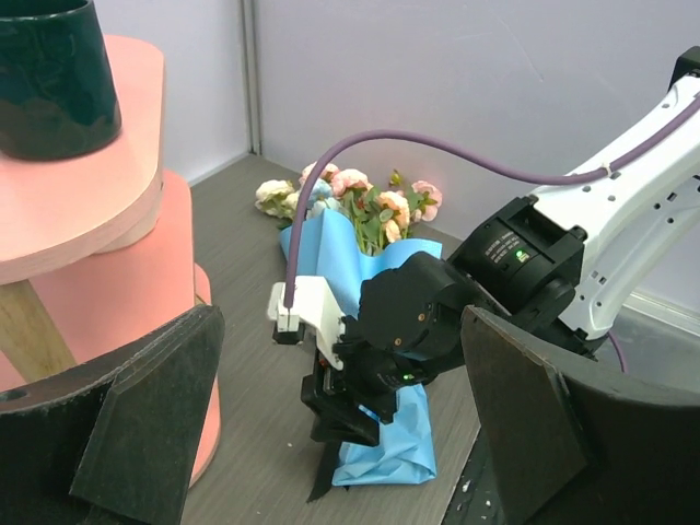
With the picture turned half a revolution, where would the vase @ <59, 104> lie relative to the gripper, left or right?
Right.
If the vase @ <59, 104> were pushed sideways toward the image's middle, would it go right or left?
Right.
